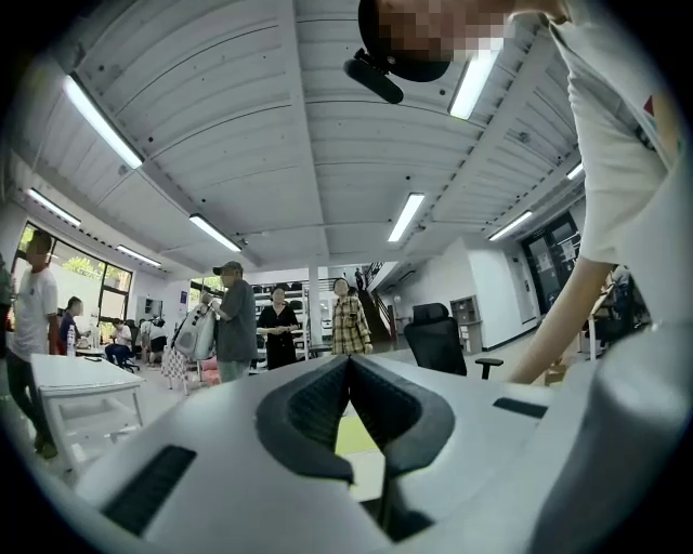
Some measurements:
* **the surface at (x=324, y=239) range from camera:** 308 centimetres
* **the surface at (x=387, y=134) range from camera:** 137 centimetres
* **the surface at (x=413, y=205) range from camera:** 195 centimetres
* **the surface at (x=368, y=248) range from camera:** 407 centimetres
